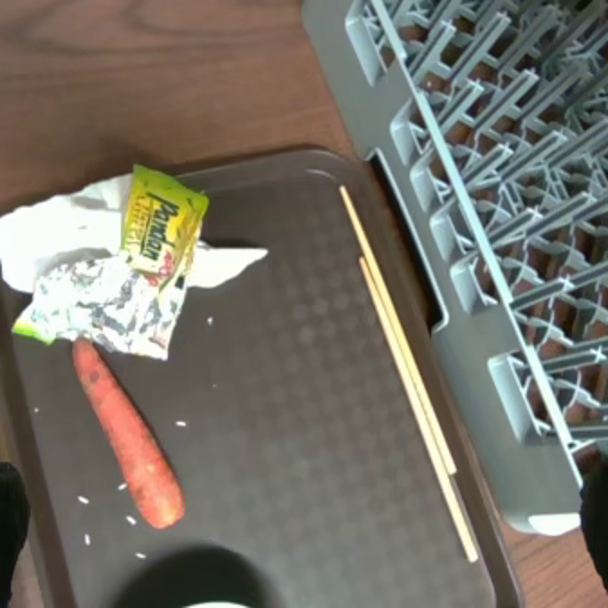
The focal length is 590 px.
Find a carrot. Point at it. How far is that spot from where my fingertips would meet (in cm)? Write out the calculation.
Where the fingertips would meet: at (300, 491), depth ≈ 9.5 cm
Carrot: at (150, 479), depth ≈ 36.4 cm
Forward = object depth − fingertip depth = 36.4 − 9.5 = 26.9 cm
Right of the fingertips ≈ -9.6 cm
Down from the fingertips ≈ 8.8 cm
Total distance = √(forward² + right² + down²) = √(26.9² + (-9.6)² + 8.8²) = 29.9 cm
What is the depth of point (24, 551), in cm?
35.6
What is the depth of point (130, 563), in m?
0.37
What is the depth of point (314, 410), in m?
0.43
